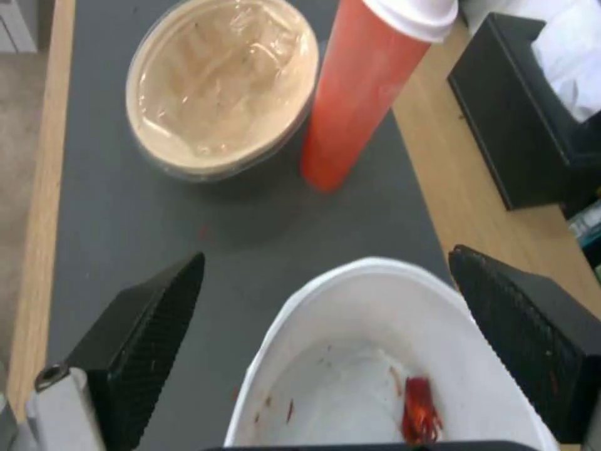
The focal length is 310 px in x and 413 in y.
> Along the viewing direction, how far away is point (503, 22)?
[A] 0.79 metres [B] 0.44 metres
[B]
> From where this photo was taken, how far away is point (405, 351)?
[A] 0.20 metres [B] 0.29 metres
[B]
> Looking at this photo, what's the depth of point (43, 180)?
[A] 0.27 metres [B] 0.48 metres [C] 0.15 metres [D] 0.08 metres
[A]
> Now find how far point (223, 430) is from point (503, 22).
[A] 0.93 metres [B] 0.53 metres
[B]
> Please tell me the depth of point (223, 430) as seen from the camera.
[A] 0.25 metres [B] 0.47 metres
[A]
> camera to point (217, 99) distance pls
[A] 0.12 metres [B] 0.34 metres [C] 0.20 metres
[B]
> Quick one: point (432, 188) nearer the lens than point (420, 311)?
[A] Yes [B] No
[B]
